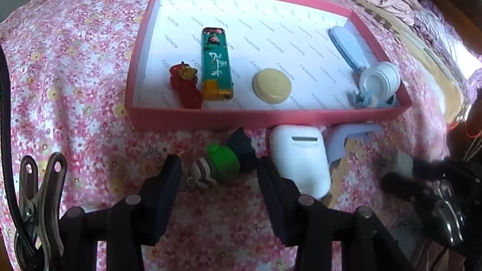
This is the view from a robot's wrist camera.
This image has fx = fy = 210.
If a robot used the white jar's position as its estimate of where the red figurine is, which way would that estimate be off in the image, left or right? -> Right
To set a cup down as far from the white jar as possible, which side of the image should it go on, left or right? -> Left
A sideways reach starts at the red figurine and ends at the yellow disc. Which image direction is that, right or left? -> Right
